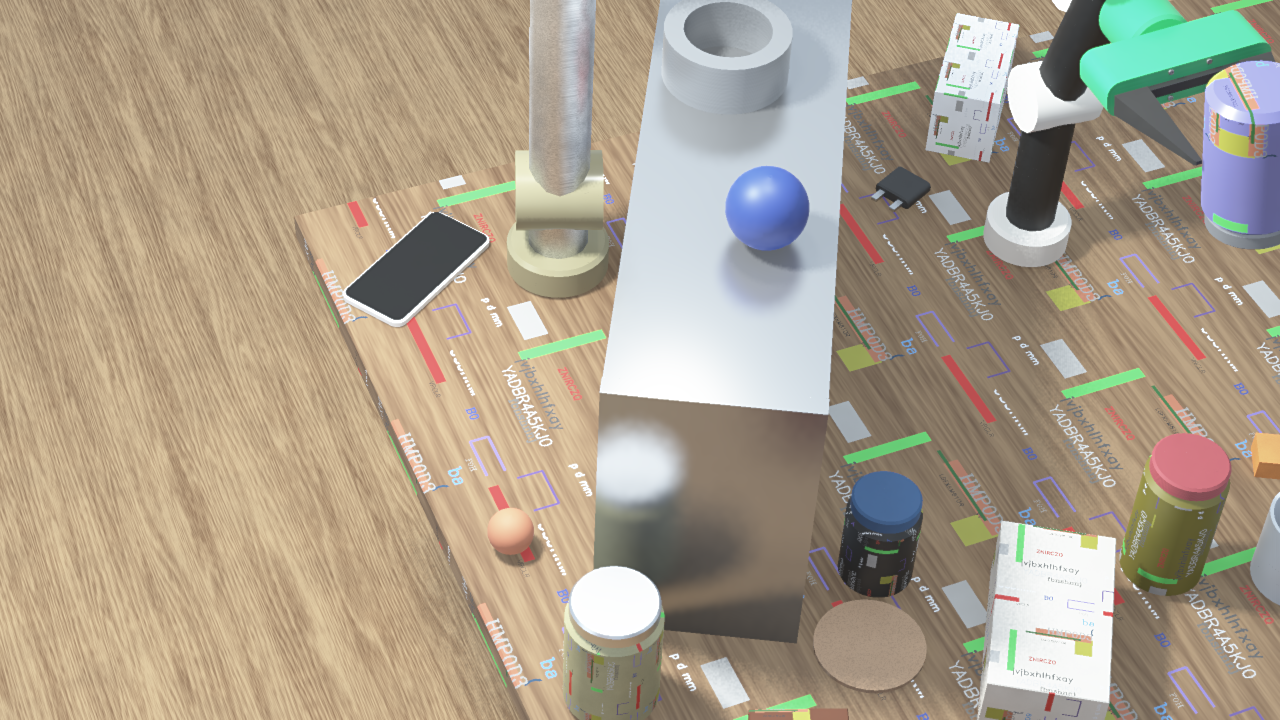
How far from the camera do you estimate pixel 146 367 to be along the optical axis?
325.0 cm

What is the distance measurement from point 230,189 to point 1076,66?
68.37 inches

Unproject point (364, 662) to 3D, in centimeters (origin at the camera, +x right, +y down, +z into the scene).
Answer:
(-34.2, 37.5, 291.2)

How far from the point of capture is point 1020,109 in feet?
7.120

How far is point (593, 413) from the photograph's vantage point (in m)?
2.121

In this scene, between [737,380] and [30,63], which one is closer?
[737,380]

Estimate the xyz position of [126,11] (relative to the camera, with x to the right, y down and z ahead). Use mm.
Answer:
(-831, -564, 3803)

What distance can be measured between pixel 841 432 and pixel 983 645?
0.259m

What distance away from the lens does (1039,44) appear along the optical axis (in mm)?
2523

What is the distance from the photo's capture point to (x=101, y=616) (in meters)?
2.947

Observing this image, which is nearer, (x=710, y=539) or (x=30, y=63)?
(x=710, y=539)

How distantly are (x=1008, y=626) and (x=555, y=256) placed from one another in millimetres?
584

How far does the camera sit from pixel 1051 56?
6.916ft

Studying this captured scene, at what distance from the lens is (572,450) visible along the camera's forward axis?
82.25 inches

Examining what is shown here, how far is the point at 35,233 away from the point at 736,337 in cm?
189.5

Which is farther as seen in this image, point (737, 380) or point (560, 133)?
point (560, 133)

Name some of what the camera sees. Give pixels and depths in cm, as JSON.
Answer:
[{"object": "ball", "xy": [510, 531], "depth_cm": 197.5}, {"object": "jar", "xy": [880, 534], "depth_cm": 192.5}]

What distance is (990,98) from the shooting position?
233.3 centimetres
